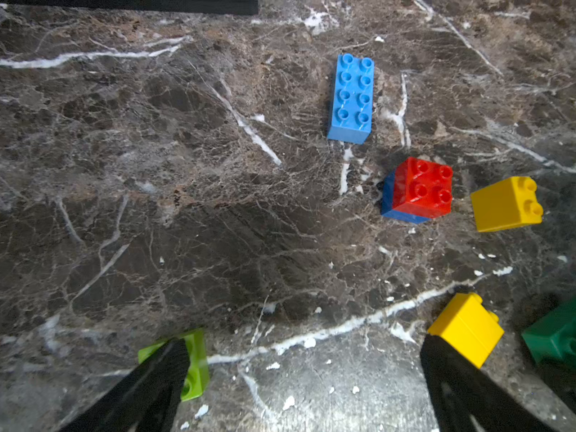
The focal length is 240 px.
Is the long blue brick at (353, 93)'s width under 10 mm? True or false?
False
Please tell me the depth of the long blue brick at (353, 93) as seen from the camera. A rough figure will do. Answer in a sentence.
From the viewpoint of this photo, the long blue brick at (353, 93) is 195 mm away.
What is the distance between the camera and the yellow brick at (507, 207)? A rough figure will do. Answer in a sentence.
Relative to the camera, the yellow brick at (507, 207) sits at a depth of 176 mm.
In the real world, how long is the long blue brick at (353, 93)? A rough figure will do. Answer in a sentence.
The true length of the long blue brick at (353, 93), not its pixel size, is 67 mm.
